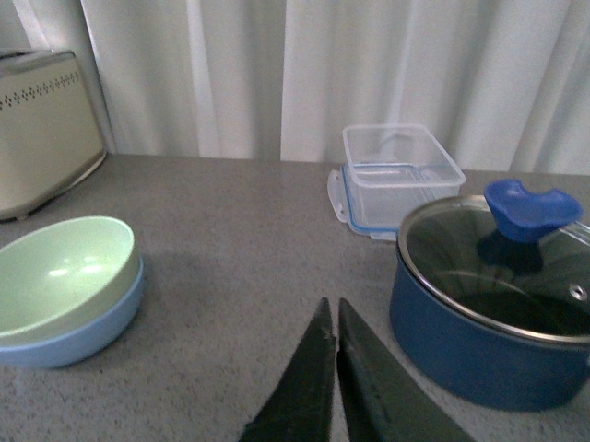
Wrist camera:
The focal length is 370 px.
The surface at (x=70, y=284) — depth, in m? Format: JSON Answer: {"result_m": 0.343}
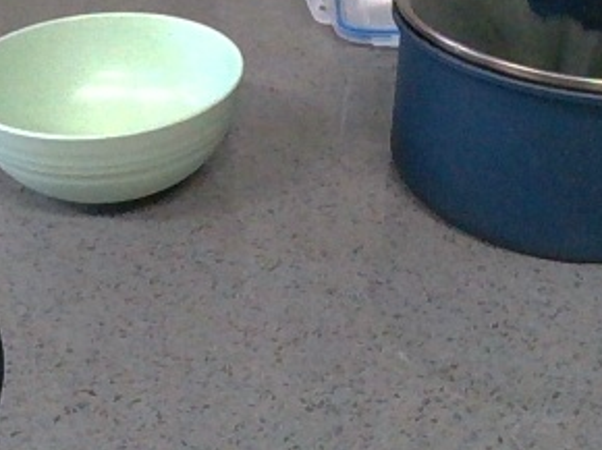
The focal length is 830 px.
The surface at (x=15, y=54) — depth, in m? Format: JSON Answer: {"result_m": 0.401}
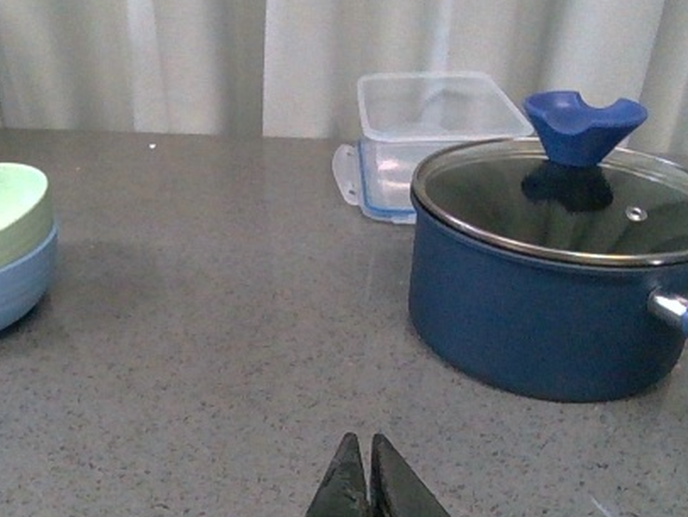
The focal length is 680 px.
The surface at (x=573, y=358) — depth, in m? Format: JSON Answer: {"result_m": 0.336}
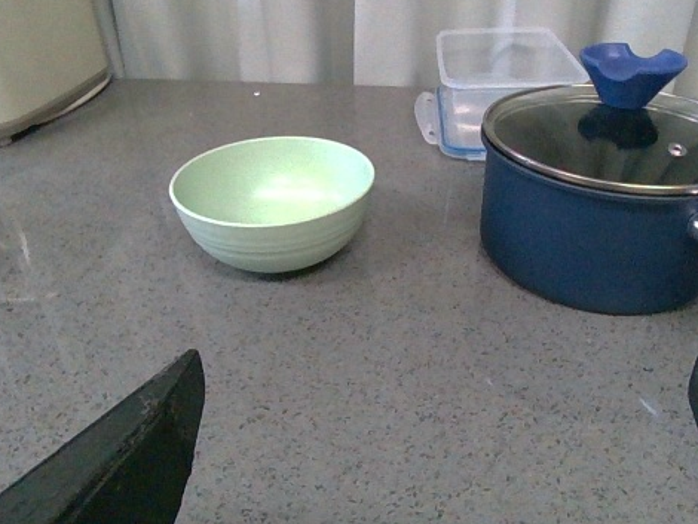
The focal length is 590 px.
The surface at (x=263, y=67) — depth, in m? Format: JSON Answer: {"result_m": 0.749}
